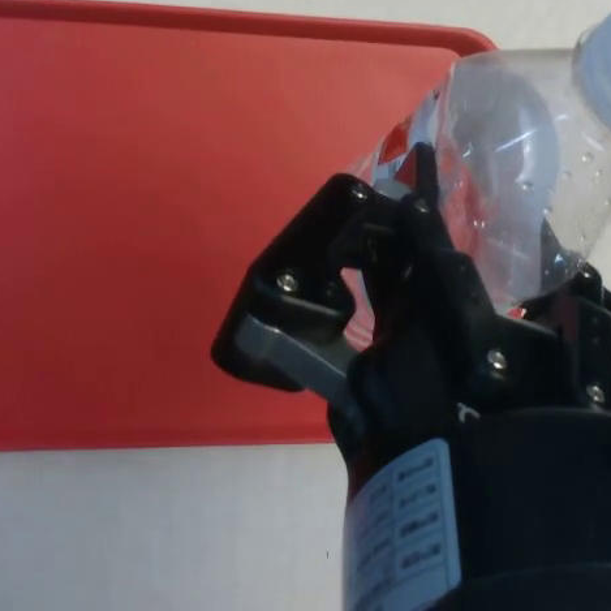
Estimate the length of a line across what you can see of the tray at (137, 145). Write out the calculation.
Real span ≈ 26.0 cm
Edge pixels: (221, 12), (221, 443)
Span in pixels = 443 − 12 = 431 px
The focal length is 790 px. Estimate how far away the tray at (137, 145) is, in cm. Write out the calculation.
Distance = focal length × real span ÷ span in pixels = 790 × 26.0 ÷ 431 = 47.7 cm
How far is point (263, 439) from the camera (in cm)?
50.4
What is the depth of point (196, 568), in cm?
52.5
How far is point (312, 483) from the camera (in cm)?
52.8
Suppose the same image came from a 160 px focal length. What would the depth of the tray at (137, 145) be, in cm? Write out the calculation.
Distance = focal length × real span ÷ span in pixels = 160 × 26.0 ÷ 431 = 9.7 cm
